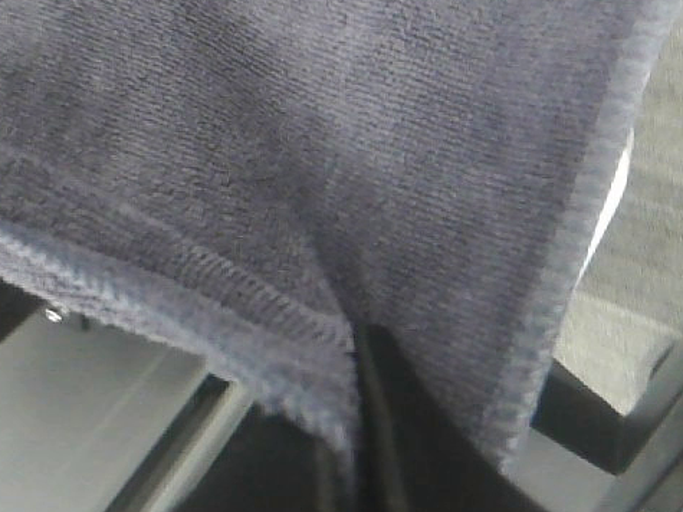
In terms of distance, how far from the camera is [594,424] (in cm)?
25.5

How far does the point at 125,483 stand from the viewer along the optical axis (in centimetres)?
36.8

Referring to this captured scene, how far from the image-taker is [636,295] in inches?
44.90

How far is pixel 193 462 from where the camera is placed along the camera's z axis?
386 millimetres

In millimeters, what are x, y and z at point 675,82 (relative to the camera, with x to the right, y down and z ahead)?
(443, -231, 945)

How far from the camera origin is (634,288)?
113.4 cm

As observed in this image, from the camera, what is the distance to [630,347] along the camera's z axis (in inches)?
47.79

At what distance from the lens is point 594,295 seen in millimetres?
1174

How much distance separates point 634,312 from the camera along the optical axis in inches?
45.74

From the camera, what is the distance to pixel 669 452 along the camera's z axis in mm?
226
